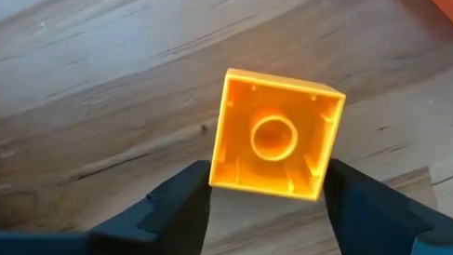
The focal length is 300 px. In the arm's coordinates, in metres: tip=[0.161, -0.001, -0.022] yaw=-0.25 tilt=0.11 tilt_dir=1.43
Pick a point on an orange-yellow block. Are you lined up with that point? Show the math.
Orange-yellow block: pixel (274, 138)
Spot straight below the gripper: (271, 174)
Offset right in the picture ≈ -0.001 m
Offset up in the picture ≈ 0.020 m
Picture right, in the arm's axes = (cos(yaw), sin(yaw)) = (cos(-0.25), sin(-0.25)) = (0.969, -0.247)
Picture up, in the arm's axes = (-sin(yaw), cos(yaw)) = (0.247, 0.969)
Move = offset right × picture right + offset up × picture up = -0.001 × (0.969, -0.247) + 0.020 × (0.247, 0.969) = (0.004, 0.020) m
Target = tip + move = (0.161, -0.001) + (0.004, 0.020) = (0.165, 0.019) m
Distance to move = √(0.004² + 0.020²) = 0.02040 m
Lined up (within 0.02 m)? 0.02040 ≥ 0.02, so no
